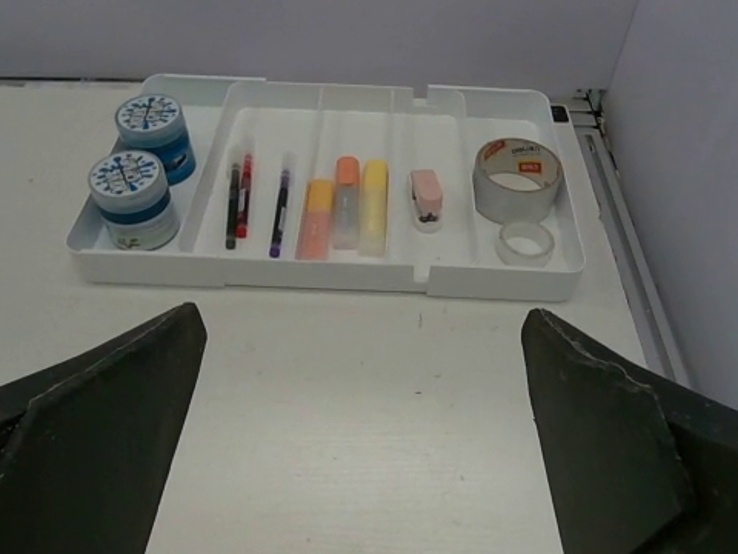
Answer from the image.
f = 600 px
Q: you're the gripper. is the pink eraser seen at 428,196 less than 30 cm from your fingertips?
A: no
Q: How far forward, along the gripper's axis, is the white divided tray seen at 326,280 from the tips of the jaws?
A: 235 mm
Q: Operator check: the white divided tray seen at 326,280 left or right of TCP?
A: left
